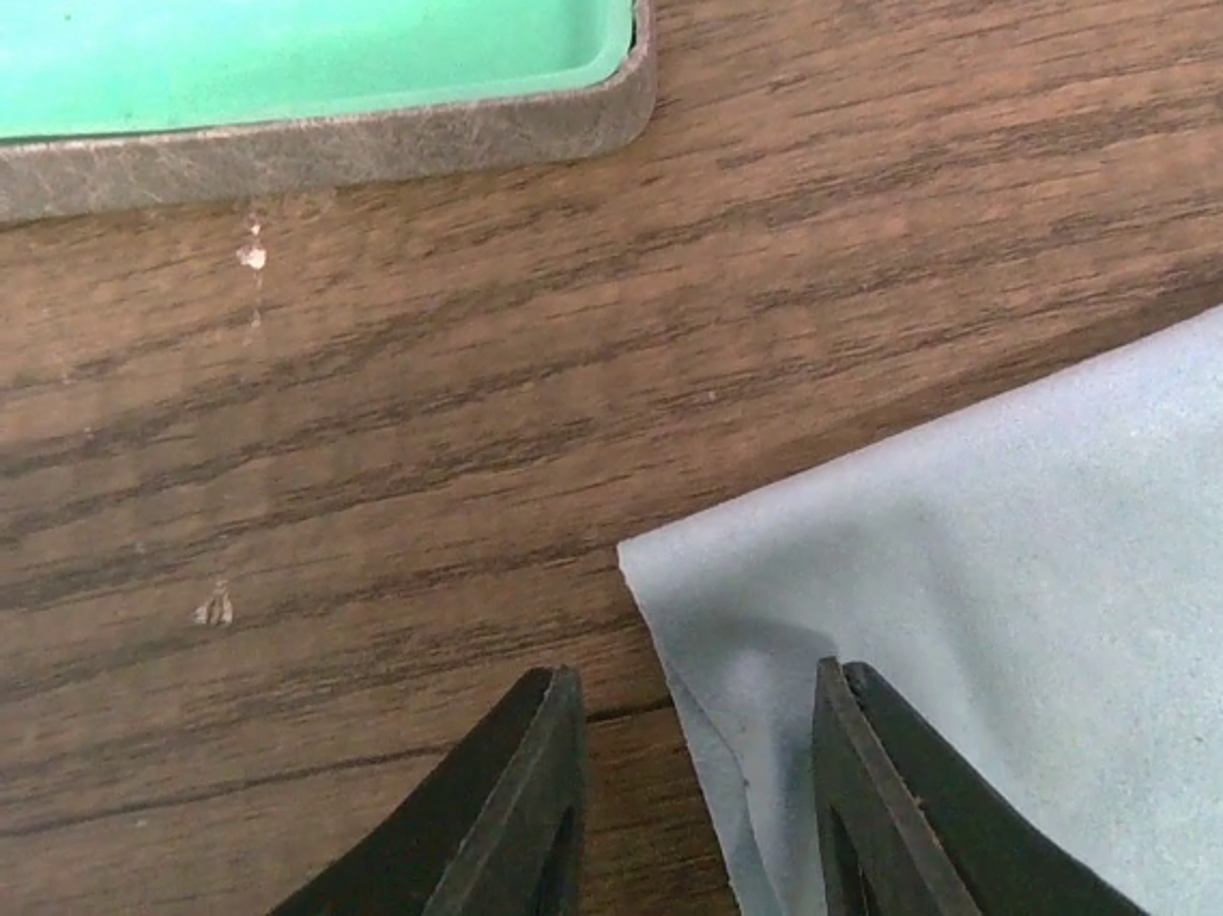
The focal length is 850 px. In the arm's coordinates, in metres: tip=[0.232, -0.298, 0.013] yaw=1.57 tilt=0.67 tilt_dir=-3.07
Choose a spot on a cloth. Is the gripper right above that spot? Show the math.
Cloth: at (1105, 570)
Spot straight below the gripper: (702, 712)
Offset right in the image ≈ 0.046 m
Offset up in the image ≈ 0.015 m
Image right, in the arm's axes = (cos(yaw), sin(yaw)) = (cos(1.57), sin(1.57)) = (0.001, 1.000)
Image up, in the arm's axes = (-sin(yaw), cos(yaw)) = (-1.000, 0.001)
Move = offset right · image right + offset up · image up = 0.046 · (0.001, 1.000) + 0.015 · (-1.000, 0.001) = (-0.015, 0.046) m
Goal = tip + move = (0.232, -0.298) + (-0.015, 0.046) = (0.217, -0.252) m
Distance to move = √((-0.015)² + 0.046²) = 0.048 m
Lined up (within 0.02 m)? 0.048 ≥ 0.02, so no
